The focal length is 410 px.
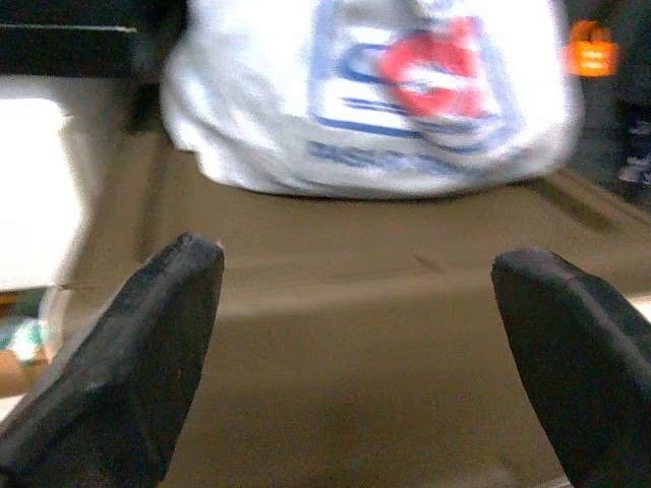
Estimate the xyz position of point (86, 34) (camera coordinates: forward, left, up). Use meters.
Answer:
(0.252, 0.145, 0.127)

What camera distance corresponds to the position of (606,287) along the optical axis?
0.238 feet

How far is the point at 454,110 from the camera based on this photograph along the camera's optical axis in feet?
0.799

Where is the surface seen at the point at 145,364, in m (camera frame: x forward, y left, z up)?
(0.061, 0.026, -0.018)

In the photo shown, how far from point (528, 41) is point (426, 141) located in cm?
9.4

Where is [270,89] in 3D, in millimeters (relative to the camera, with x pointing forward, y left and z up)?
(242, 32, 89)

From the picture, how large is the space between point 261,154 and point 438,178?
117 mm

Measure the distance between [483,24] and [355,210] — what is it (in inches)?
5.42

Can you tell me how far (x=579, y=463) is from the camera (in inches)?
2.78

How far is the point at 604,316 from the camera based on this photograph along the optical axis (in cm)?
6.6

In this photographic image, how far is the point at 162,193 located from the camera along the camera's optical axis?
0.963ft

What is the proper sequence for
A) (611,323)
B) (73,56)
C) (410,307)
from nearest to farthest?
(611,323) < (410,307) < (73,56)

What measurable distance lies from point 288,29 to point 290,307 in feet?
0.517

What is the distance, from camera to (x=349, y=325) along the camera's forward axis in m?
0.203

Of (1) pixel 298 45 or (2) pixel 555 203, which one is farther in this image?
(2) pixel 555 203

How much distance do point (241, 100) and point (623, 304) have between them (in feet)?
0.752

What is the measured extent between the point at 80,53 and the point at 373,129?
0.619ft

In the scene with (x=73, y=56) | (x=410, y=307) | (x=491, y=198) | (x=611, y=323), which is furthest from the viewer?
(x=491, y=198)

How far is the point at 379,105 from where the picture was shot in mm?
255

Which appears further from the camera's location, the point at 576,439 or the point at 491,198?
the point at 491,198

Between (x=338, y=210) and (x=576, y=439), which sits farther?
(x=338, y=210)

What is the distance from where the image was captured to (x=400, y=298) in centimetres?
22.1

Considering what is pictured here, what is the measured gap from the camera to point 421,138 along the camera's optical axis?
26.0 centimetres
